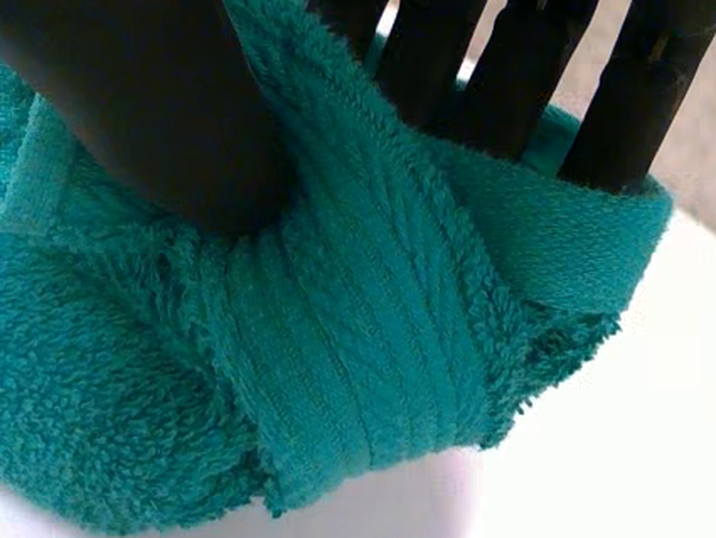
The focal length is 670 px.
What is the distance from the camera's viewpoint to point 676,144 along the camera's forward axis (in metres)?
0.601

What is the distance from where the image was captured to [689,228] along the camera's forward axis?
22.53 inches

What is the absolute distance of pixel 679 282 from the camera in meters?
0.444

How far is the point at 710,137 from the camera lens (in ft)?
1.916

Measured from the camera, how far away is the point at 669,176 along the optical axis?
611 millimetres

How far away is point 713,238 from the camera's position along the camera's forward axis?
583 millimetres
